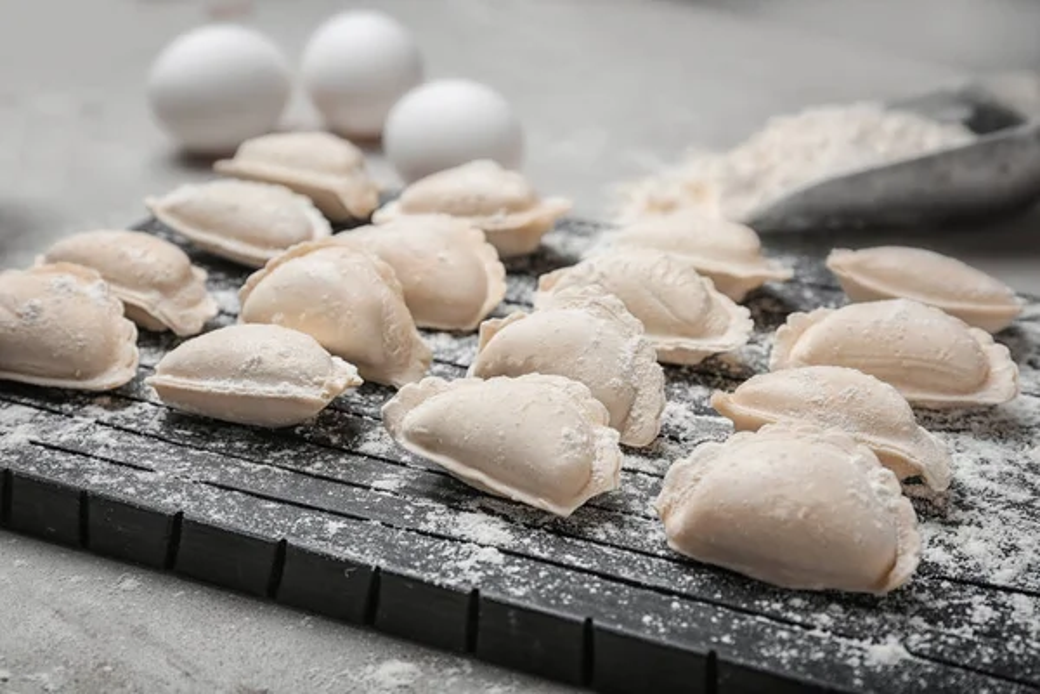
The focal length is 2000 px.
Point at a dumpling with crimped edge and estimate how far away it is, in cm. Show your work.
Location: (793, 510)
Endpoints: (664, 486), (917, 535)
Span in pixels = √((917 - 664)² + (535 - 486)²) = 258 px
Actual span ≈ 6.4 cm
Depth = focal length × actual span / span in pixels = 2000 × 6.4 / 258 = 49.6 cm
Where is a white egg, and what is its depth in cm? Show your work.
Location: (219, 87)
Endpoints: (151, 106), (288, 68)
Span in pixels = √((288 - 151)² + (106 - 68)²) = 142 px
Actual span ≈ 5.6 cm
Depth = focal length × actual span / span in pixels = 2000 × 5.6 / 142 = 78.9 cm
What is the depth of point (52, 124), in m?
0.847
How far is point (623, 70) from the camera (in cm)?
95.9
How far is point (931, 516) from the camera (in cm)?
51.9
